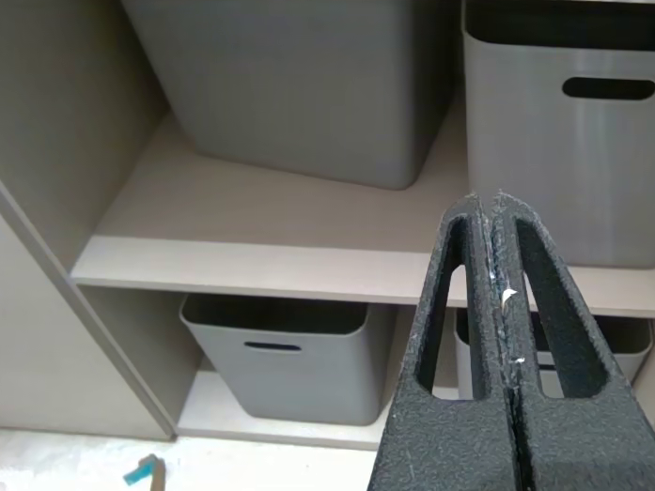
### Work out how much farther the point at x=335, y=429 lies from the camera than the point at x=176, y=52 does.
1) 29.5 centimetres 2) 19.2 centimetres
1) 29.5 centimetres

### Camera distance of the point at x=220, y=476?
1) 27.5 centimetres 2) 14.0 centimetres 3) 54.0 centimetres 4) 106.0 centimetres
4) 106.0 centimetres

### Need depth of the point at x=156, y=399 from the camera.
1) 42.2 centimetres 2) 65.6 centimetres 3) 27.1 centimetres 4) 102.1 centimetres
4) 102.1 centimetres

### What's the depth to the point at x=219, y=472?
1) 60.0 centimetres 2) 33.7 centimetres 3) 106.6 centimetres
3) 106.6 centimetres

### I want the one farther from the camera, the point at x=643, y=115 or the point at x=18, y=291.
1) the point at x=18, y=291 2) the point at x=643, y=115
1) the point at x=18, y=291

### Quick check: how far is the point at x=643, y=115 from the point at x=18, y=291?
1) 72.7 centimetres 2) 124.8 centimetres
1) 72.7 centimetres

